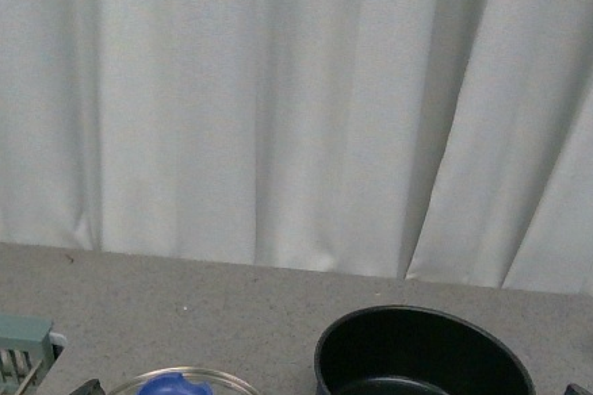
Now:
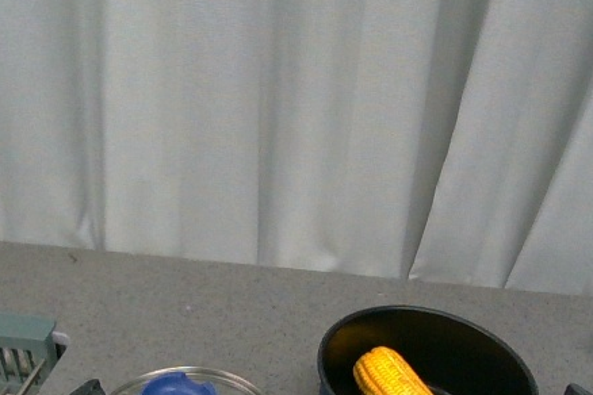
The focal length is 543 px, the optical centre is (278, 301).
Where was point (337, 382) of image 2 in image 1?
[334, 382]
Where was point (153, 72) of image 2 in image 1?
[150, 72]
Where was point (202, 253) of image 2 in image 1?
[199, 253]
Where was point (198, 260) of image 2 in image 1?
[195, 260]
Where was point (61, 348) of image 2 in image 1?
[58, 349]
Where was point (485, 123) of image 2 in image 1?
[482, 123]
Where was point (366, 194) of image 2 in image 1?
[363, 193]
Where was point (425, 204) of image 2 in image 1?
[423, 204]
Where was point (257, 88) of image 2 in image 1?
[254, 88]
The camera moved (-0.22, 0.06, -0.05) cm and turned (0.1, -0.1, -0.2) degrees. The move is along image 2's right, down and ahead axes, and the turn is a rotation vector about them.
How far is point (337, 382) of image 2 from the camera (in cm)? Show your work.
Same point in image 1: (334, 382)
Lens distortion: small
Without the rotation = (334, 382) rotated by (-0.1, 0.1, 0.2) degrees = (335, 383)
Disparity in x = 335 - 337 = -2 px, too small to triangulate
Depth by eye ~ 48.7 cm
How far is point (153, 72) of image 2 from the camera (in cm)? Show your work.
Same point in image 1: (150, 72)
Lens distortion: small
Without the rotation = (150, 72) rotated by (-0.1, 0.1, 0.2) degrees = (152, 73)
Disparity in x = 152 - 153 = -1 px, too small to triangulate
Depth by eye ~ 59.0 cm
